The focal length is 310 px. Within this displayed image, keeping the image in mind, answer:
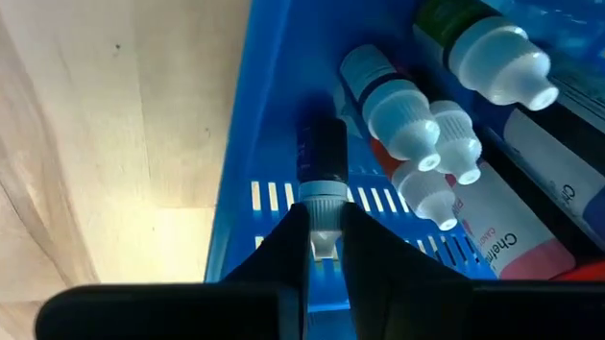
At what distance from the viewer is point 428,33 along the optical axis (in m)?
0.091

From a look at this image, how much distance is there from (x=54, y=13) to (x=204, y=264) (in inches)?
5.30

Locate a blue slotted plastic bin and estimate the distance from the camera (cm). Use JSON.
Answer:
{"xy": [274, 110], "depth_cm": 11.5}

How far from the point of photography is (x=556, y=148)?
0.311ft

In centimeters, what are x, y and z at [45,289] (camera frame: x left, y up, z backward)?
(13.5, -6.3, -16.3)

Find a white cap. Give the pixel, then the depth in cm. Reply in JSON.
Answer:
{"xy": [322, 183], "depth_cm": 9.9}

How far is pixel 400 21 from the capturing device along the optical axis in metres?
0.100

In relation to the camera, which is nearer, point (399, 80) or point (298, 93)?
point (399, 80)

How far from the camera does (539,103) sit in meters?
0.070

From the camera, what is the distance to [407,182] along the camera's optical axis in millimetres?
108

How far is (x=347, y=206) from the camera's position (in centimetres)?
10.0

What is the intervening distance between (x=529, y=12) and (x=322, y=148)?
0.086 meters

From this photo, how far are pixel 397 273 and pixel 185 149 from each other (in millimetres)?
91

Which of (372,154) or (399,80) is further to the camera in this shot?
(372,154)

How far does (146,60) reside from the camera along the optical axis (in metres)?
0.095

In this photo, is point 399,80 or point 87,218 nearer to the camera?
point 399,80

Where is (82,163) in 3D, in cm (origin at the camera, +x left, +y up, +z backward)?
(8.2, 0.2, -11.5)

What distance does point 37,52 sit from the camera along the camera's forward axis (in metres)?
0.087

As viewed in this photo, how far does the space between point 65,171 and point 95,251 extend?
5.3cm
